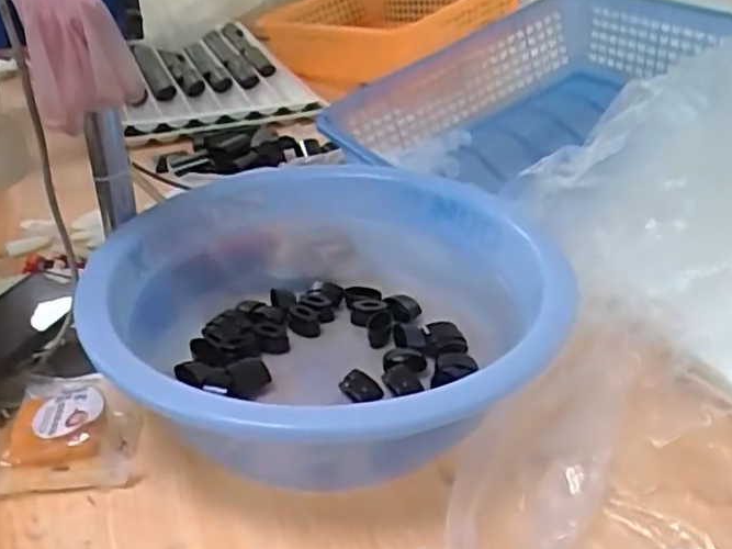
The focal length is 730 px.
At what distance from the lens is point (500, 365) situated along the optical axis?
43.3 cm

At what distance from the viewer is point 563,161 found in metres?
0.631

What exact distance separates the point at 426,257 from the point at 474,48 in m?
0.490

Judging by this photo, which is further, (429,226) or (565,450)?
(429,226)

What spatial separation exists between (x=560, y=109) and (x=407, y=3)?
0.906 m

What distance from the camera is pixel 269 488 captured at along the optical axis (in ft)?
1.581

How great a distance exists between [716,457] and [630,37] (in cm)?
74.9

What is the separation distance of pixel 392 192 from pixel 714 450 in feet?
1.118

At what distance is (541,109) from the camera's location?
1071 mm

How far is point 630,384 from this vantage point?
1.784 feet

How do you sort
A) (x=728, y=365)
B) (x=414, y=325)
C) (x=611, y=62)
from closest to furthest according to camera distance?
1. (x=728, y=365)
2. (x=414, y=325)
3. (x=611, y=62)

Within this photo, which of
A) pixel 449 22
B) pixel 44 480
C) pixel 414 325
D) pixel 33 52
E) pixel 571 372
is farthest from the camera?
pixel 449 22

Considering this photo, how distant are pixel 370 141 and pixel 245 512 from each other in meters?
0.632

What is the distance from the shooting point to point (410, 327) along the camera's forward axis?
64.5 centimetres

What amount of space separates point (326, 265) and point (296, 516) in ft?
1.050

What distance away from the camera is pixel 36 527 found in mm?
452

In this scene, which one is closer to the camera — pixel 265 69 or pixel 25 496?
pixel 25 496

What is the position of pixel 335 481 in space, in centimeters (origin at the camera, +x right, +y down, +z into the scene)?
(-2.1, 14.1, 49.4)

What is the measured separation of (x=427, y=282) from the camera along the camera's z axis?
2.290 feet

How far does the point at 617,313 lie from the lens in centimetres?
55.7

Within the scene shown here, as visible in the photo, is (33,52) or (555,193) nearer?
(33,52)

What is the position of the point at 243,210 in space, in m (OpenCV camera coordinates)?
(-0.117, -0.061, 0.685)

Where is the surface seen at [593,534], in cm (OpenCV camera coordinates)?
(14.1, 16.2, 46.2)
